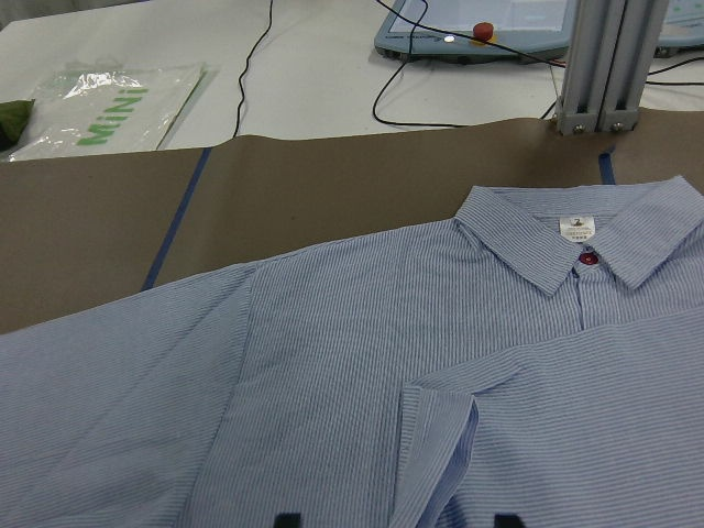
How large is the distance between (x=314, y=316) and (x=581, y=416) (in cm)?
19.9

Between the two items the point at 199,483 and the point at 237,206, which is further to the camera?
the point at 237,206

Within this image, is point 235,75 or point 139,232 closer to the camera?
point 139,232

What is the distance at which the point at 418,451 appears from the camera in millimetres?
308

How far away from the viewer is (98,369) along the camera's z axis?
402 millimetres

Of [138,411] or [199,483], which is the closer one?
[199,483]

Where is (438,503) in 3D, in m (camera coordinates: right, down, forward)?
(0.047, 0.133, 0.282)

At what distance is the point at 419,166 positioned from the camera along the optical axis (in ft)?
1.603

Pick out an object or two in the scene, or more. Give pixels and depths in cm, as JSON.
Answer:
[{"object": "metal post", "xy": [600, 66], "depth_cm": 41.8}]

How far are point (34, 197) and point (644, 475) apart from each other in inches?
24.51

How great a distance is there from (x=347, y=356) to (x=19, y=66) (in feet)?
3.537

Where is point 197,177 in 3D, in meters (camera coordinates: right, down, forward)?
(-0.165, -0.090, 0.539)

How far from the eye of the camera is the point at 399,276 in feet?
1.339

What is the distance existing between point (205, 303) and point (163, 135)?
0.461 metres

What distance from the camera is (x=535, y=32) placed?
73.8 cm

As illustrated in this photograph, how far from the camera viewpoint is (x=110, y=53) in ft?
3.325

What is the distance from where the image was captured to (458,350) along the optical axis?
360 millimetres

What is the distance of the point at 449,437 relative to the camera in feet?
1.000
